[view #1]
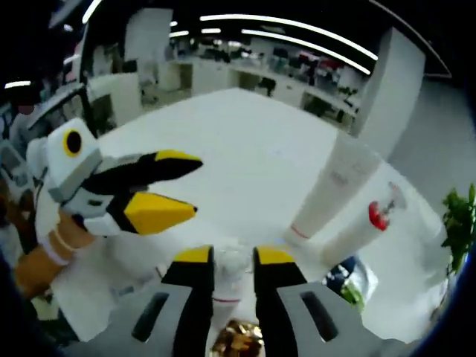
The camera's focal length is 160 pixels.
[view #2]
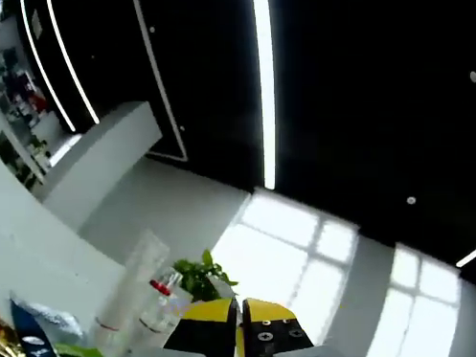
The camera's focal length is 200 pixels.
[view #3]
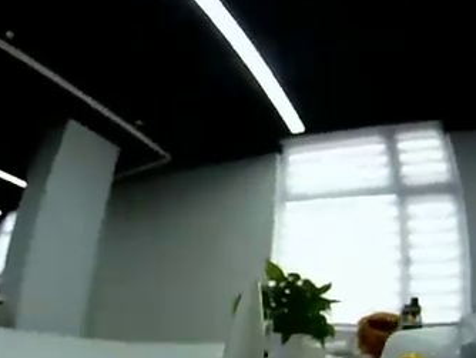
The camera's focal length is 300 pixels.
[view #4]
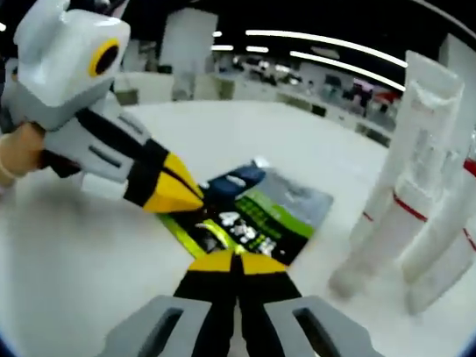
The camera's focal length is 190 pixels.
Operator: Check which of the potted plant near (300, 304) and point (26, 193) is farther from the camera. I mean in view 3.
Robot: Point (26, 193)
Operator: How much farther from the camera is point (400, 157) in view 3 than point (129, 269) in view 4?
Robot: 94.2 inches
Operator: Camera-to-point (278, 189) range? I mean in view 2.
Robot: 120.9 inches
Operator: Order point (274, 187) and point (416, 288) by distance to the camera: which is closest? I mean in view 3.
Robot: Point (416, 288)
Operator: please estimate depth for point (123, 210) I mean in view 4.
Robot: 5.6 inches
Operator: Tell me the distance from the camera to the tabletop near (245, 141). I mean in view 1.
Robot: 17.4 inches
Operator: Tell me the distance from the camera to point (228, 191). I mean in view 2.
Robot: 121.3 inches
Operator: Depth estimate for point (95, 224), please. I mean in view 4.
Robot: 4.7 inches
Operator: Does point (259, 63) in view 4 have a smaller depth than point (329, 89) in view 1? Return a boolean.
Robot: False
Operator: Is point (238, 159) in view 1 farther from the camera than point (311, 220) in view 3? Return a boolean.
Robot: False
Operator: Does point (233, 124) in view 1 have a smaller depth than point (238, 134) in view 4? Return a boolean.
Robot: False
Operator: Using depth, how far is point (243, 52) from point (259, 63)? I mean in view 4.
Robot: 19.3 inches
